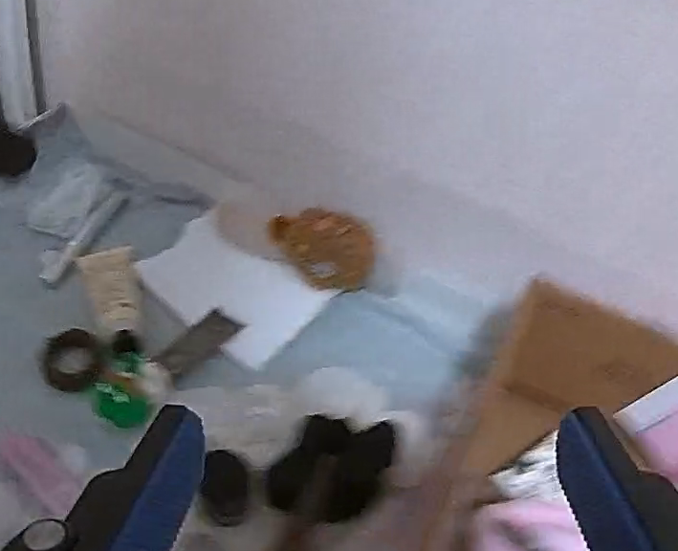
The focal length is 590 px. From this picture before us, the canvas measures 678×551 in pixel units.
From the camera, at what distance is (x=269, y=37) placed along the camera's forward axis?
36.8cm

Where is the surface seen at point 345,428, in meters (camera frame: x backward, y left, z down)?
(-0.319, -0.003, 0.085)

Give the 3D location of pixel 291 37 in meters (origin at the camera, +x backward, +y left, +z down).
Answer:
(-0.360, 0.033, -0.155)

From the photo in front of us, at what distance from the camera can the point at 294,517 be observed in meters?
0.289

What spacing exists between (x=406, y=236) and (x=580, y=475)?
12.44 inches

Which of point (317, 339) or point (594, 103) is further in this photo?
point (317, 339)

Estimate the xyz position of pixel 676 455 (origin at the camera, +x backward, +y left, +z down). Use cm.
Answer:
(-32.0, -21.6, 11.9)

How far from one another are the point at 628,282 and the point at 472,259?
105mm

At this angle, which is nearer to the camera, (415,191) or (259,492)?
(259,492)

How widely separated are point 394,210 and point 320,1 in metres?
0.148

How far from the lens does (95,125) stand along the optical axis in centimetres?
50.9

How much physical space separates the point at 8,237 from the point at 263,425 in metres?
0.264

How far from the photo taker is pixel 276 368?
1.232 ft

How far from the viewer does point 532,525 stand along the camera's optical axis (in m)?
0.258

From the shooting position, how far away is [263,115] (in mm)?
407

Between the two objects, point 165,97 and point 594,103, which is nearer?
point 594,103

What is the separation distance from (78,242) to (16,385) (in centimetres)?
13.3

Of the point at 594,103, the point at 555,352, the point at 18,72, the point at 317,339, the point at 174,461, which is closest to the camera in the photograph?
the point at 174,461

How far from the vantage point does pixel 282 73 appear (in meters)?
0.379

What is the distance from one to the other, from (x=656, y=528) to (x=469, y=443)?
173 mm

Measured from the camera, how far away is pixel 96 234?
0.438 meters

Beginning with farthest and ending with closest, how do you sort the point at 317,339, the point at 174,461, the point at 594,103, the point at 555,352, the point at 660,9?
1. the point at 317,339
2. the point at 555,352
3. the point at 594,103
4. the point at 660,9
5. the point at 174,461

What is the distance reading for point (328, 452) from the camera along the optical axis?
0.307 metres
